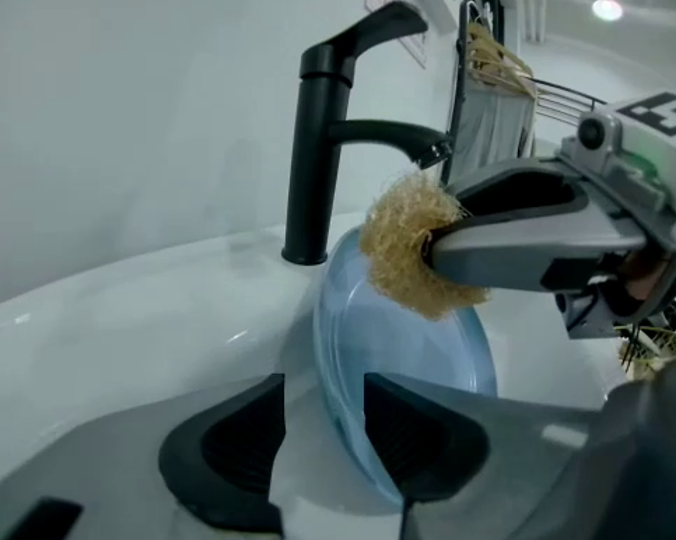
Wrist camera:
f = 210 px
Relative to the camera, pixel column 381, row 171 sits at a depth of 40.2cm.
Relative to the camera, the faucet located at column 326, row 129 sits at a depth of 14.3cm.
Relative to the camera, pixel column 398, row 274 sits at a depth of 9.6cm.
Relative to the camera, pixel column 476, row 256 sits at a depth of 7.5cm.
Relative to the camera, pixel column 230, row 326 sits at a depth of 12.5cm.
Relative to the camera, pixel column 405, row 217 sits at a depth of 8.3cm.
Taking depth into account, pixel column 405, row 217 and the faucet located at column 326, row 129 are 10.9cm apart.
